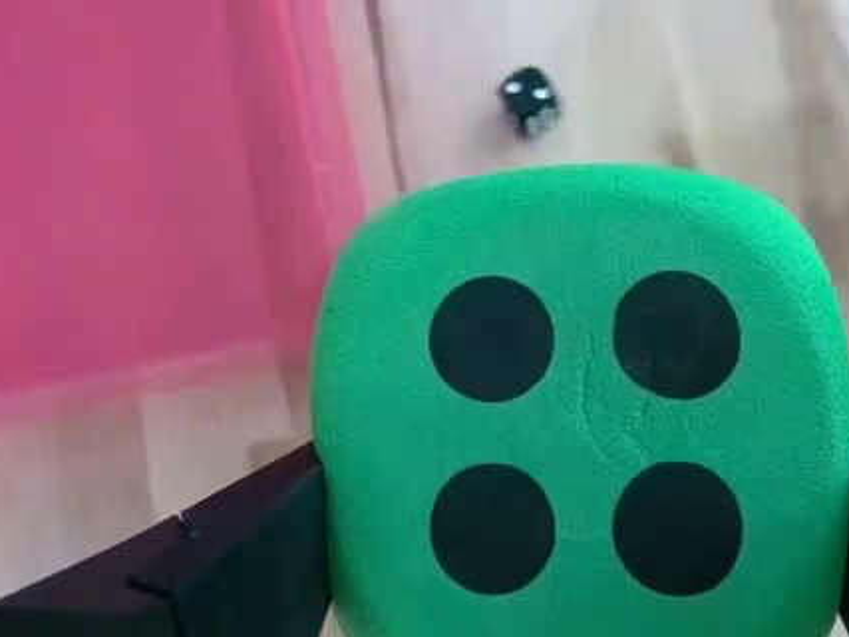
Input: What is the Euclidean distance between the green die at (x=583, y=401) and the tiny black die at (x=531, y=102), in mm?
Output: ~123 mm.
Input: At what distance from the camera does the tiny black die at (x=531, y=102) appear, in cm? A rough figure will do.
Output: ~18 cm.
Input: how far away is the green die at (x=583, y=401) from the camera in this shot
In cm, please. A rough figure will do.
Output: ~9 cm.
